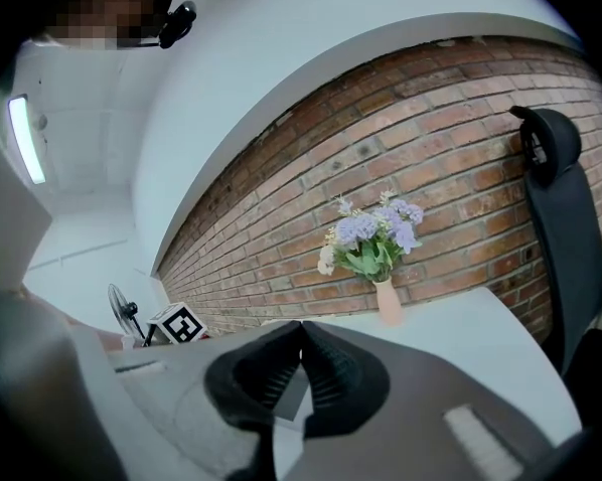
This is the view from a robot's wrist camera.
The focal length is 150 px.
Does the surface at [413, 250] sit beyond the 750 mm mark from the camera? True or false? false
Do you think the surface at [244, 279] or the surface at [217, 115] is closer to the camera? the surface at [217, 115]
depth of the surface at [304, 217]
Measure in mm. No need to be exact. roughly 478 mm
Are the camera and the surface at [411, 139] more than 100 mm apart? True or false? true
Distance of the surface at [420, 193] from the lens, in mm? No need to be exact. roughly 309 mm
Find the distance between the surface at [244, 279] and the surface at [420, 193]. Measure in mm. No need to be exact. roughly 750 mm
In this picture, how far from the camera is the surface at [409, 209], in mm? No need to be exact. roughly 274 mm
